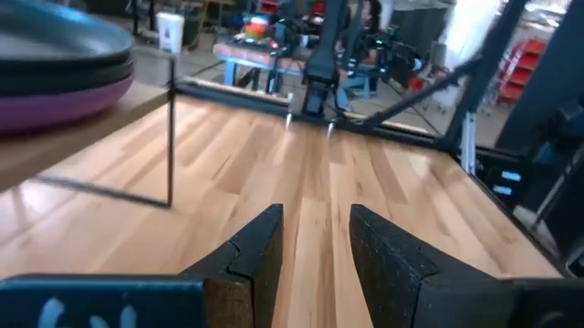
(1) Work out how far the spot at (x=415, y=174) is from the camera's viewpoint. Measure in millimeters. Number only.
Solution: 599
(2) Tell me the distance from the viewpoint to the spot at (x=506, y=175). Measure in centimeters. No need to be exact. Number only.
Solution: 77
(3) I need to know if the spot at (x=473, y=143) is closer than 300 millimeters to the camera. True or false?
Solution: false
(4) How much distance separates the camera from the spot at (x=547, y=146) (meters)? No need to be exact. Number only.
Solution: 0.75
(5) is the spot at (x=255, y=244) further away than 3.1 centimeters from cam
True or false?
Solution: true
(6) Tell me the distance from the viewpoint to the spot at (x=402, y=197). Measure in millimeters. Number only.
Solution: 501
